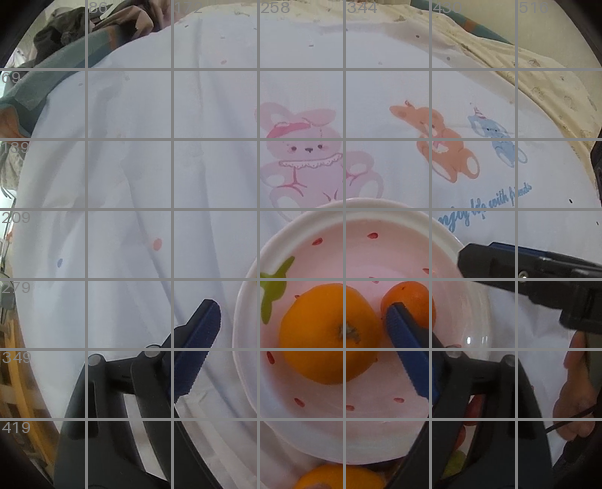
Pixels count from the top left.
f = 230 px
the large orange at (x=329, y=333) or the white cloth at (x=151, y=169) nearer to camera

The large orange.

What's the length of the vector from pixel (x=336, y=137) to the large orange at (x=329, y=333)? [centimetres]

19.5 centimetres.

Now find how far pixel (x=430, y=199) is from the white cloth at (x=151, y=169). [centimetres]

27.7 centimetres.

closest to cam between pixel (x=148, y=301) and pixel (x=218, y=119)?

Pixel (x=148, y=301).

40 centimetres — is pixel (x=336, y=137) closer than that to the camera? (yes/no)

Yes.

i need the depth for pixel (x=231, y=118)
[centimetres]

22.3 centimetres.

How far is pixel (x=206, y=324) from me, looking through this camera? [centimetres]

9.5 centimetres.

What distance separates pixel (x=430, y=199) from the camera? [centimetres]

19.9 centimetres.

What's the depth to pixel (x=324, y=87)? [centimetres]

26.0 centimetres.

